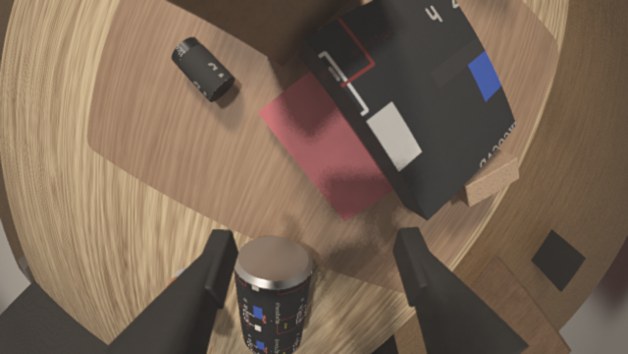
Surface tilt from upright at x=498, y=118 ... 76°
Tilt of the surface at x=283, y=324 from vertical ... 65°
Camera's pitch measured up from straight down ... 20°
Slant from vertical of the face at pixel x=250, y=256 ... 0°
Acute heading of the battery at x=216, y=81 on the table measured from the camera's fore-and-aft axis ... 47°
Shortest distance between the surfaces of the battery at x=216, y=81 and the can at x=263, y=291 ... 12.0 centimeters
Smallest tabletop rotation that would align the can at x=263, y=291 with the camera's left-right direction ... 84°
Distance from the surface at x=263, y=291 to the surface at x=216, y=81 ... 15.4 centimeters
